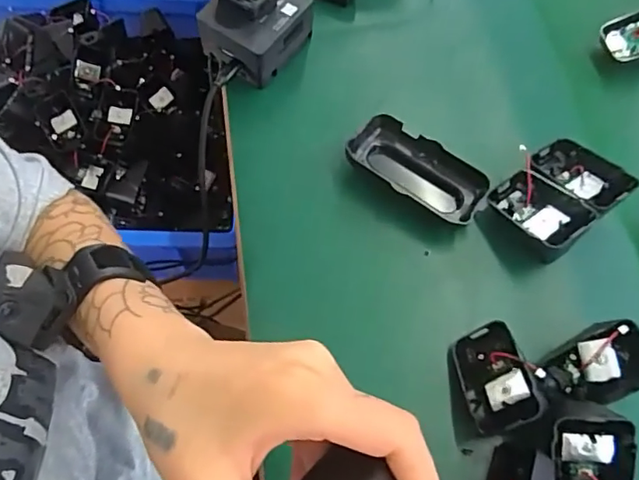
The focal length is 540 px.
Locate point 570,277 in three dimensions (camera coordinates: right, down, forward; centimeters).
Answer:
(18.6, 2.8, 41.8)

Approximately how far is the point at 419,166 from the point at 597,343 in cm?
18.0

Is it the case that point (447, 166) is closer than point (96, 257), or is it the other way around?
point (96, 257)

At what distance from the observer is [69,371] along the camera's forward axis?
0.357 m

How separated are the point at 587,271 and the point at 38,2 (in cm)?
77.9

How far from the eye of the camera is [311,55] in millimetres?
501

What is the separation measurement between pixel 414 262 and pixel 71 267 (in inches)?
9.75

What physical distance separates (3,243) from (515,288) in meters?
0.353

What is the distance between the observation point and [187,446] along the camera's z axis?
200mm

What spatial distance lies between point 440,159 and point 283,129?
0.459 feet

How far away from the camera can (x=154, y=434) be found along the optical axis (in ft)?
0.684

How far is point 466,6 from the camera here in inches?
21.20

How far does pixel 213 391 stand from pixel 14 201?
0.634 feet

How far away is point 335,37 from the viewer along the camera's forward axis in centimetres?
50.9

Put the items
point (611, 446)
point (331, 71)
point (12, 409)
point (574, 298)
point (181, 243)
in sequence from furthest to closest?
point (181, 243)
point (331, 71)
point (574, 298)
point (611, 446)
point (12, 409)

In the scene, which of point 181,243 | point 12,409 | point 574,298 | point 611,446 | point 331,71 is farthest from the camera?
point 181,243

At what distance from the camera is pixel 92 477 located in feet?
1.102

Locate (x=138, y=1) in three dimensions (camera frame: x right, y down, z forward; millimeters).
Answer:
(-260, -340, 753)

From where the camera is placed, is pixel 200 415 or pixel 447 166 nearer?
pixel 200 415

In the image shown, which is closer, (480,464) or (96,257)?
(96,257)

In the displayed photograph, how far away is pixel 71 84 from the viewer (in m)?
0.629

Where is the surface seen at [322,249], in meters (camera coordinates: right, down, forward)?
(0.001, 0.008, 0.433)

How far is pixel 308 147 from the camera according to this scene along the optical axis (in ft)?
1.557
